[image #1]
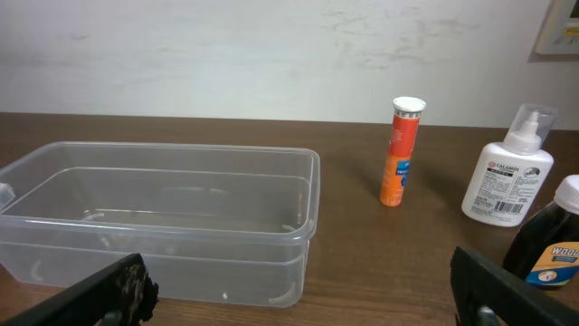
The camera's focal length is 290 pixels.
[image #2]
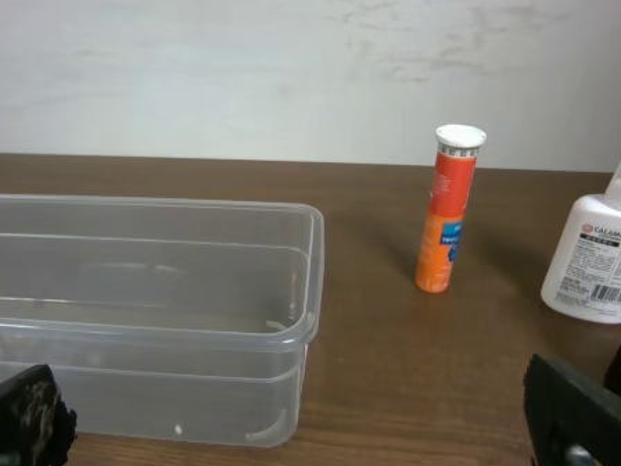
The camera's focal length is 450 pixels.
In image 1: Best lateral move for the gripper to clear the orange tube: left.
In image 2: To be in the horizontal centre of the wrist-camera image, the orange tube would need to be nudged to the left.
